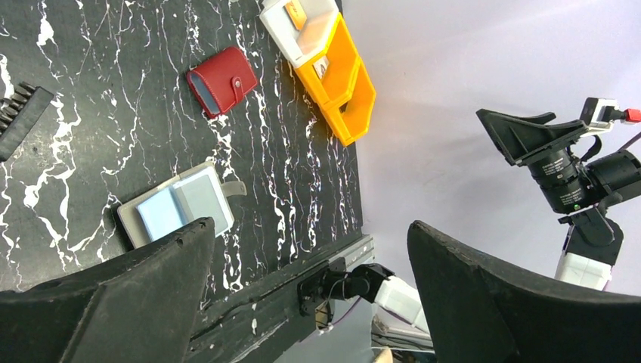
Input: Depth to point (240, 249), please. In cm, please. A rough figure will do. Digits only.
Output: 53
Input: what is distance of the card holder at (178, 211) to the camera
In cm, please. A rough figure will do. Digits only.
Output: 43
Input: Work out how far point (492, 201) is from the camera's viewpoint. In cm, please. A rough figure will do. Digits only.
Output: 79
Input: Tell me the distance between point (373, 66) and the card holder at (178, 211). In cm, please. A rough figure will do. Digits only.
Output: 70
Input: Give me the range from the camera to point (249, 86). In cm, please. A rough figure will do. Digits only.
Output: 53
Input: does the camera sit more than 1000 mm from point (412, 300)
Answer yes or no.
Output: no
